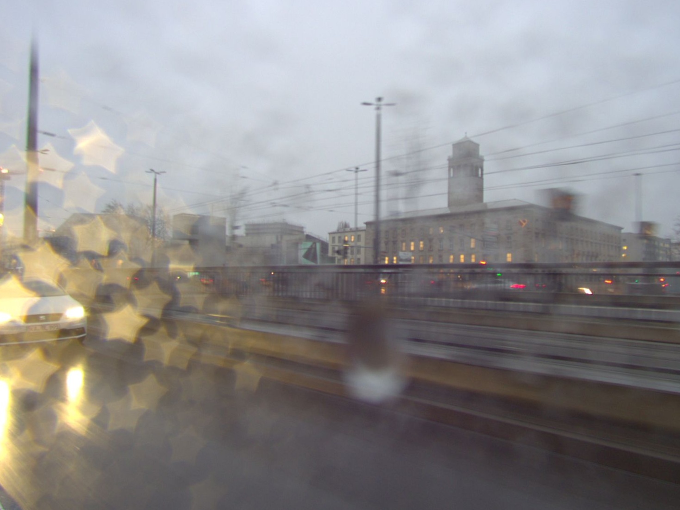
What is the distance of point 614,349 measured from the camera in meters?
8.83

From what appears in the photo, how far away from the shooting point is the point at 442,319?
11531 millimetres

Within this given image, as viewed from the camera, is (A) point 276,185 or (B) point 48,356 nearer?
(B) point 48,356

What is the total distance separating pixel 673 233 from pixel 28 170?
45.5 m

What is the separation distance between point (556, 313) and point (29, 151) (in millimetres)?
21761

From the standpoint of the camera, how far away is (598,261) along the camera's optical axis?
77.0 meters

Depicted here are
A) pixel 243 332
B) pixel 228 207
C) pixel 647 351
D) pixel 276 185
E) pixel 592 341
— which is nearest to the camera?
pixel 647 351

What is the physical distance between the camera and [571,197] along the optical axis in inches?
997

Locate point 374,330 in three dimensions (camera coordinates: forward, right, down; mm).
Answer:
(13125, 997, 2093)

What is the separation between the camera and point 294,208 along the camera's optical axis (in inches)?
1204

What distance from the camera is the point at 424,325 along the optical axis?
11847mm

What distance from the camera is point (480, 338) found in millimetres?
10777

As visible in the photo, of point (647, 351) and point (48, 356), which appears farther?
point (48, 356)

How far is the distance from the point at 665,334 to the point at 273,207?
24055 millimetres

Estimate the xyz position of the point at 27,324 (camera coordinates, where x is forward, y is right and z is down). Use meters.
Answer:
(9.46, -6.23, 1.34)

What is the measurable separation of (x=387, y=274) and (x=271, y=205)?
17597 mm

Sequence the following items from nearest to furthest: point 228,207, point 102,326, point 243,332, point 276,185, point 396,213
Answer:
point 102,326, point 396,213, point 243,332, point 228,207, point 276,185

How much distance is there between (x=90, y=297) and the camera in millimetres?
13171

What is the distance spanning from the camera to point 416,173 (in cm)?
1408

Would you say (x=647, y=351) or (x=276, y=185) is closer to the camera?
(x=647, y=351)

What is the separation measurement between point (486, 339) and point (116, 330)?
8.50 meters

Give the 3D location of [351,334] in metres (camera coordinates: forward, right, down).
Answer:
(13.55, 0.36, 2.27)

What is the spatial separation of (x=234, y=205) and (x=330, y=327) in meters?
9.42
